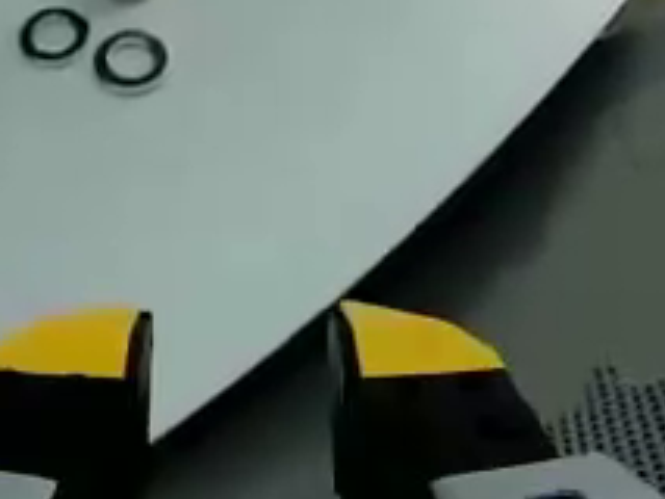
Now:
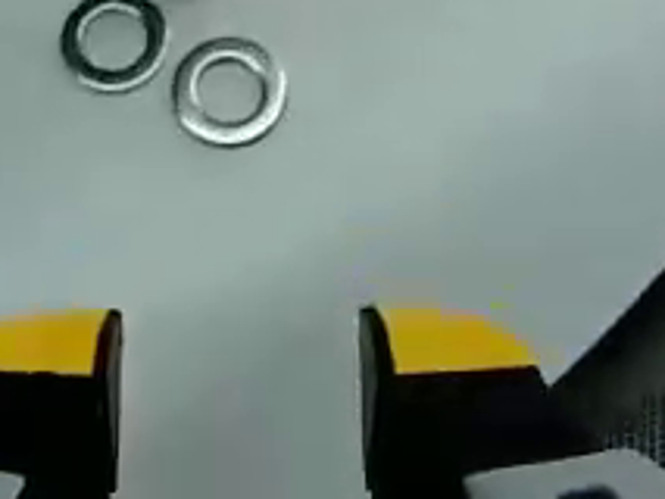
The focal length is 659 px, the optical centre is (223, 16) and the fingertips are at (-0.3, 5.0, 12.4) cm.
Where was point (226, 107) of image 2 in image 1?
[130, 71]
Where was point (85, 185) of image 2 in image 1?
[32, 124]
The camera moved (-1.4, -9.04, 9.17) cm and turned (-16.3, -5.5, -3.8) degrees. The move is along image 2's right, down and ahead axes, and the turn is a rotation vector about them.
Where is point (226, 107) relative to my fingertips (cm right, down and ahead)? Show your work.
In image 1: (130, 71)
Lens distortion: small
With the camera's turn undone = (130, 71) rotated by (16.3, 5.5, 3.8) degrees = (196, -122)
Disparity in y = -122 − 107 = -229 px
Pixels from centre = -122 − 16 = -138 px
Depth = (focal length × move down − pixels from centre × move ahead) ÷ disparity = (659 × (-9.04) − (-138) × 9.17) ÷ (-229) = (-5957.36 − (-1265.46)) ÷ (-229) = -4691.9 ÷ (-229) = 20.5 cm
Right of the camera = (x − centre x) × depth ÷ focal length = (226 − 223) × 20.5 ÷ 659 = 0.1 cm
Down from the camera = (y − centre y) × depth ÷ focal length = (107 − 16) × 20.5 ÷ 659 = 2.8 cm
From the fingertips = (right, down, depth) − fingertips = (0.1, 2.8, 20.5) − (-0.3, 5.0, 12.4) = (0.4, -2.2, 8.1) cm
Is that point where the fingertips would close? no
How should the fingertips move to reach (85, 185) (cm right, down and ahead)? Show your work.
In image 1: (32, 124)
Lens distortion: small
With the camera's turn undone = (32, 124) rotated by (16.3, 5.5, 3.8) degrees = (99, -76)
Disparity in y = -76 − 185 = -261 px
Pixels from centre = -76 − 16 = -92 px
Depth = (focal length × move down − pixels from centre × move ahead) ÷ disparity = (659 × (-9.04) − (-92) × 9.17) ÷ (-261) = (-5957.36 − (-843.64)) ÷ (-261) = -5113.72 ÷ (-261) = 19.6 cm
Right of the camera ≈ -4.3 cm
Down from the camera ≈ 5.2 cm
From the fingertips = (right, down, depth) − fingertips = (-4.3, 5.2, 19.6) − (-0.3, 5.0, 12.4) = (-4.0, 0.2, 7.2) cm
Is that point where the fingertips would close? no
